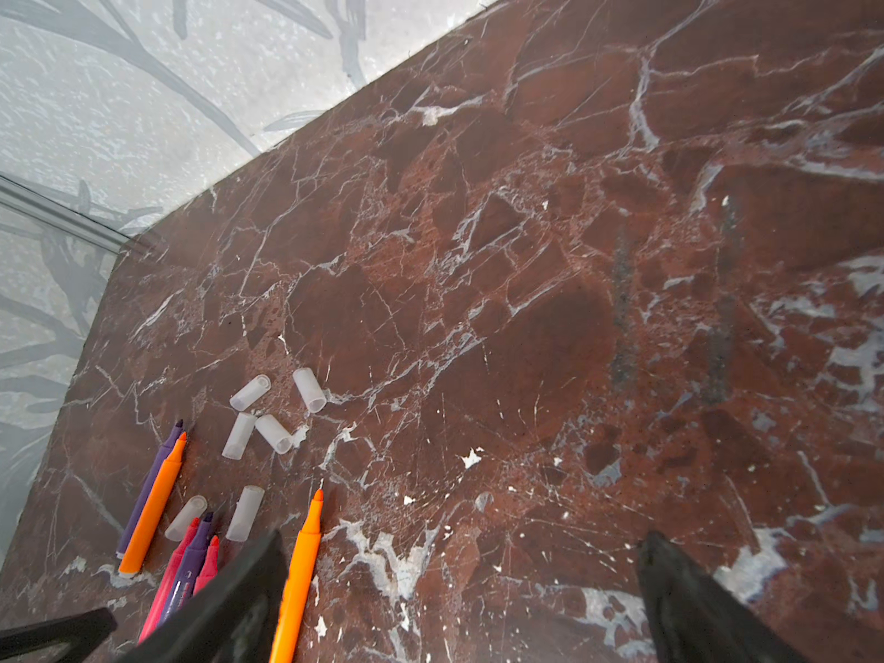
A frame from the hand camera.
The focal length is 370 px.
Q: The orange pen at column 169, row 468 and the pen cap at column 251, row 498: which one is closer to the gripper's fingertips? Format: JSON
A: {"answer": "pen cap"}
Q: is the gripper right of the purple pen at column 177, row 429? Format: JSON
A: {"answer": true}
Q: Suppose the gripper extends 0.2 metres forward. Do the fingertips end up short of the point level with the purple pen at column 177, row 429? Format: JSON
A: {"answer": true}
